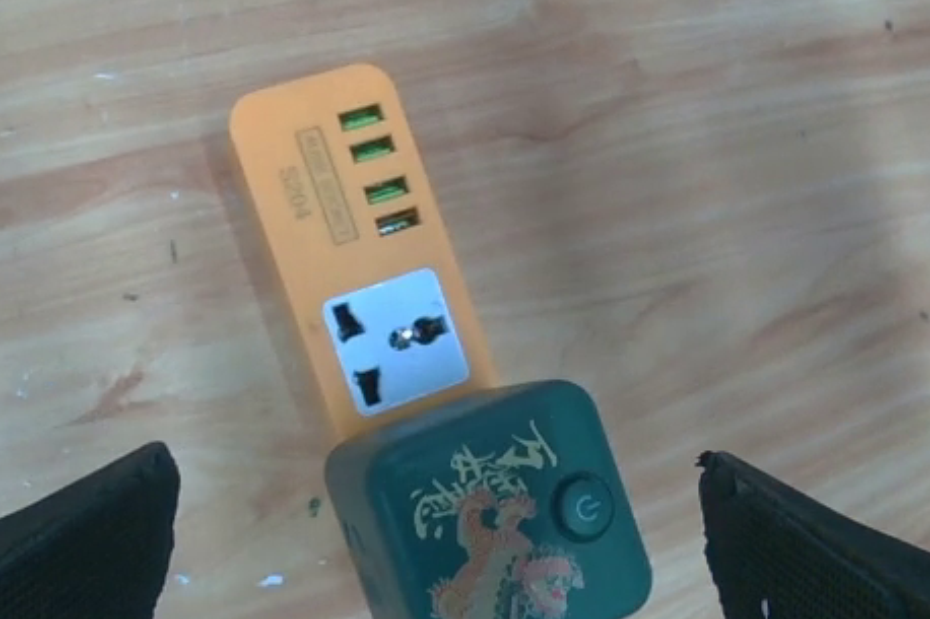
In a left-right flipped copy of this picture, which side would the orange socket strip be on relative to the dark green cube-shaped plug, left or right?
right
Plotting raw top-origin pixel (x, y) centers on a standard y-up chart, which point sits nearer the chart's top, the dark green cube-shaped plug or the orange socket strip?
the dark green cube-shaped plug
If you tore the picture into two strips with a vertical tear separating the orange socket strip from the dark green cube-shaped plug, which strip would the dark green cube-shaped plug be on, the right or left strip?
right
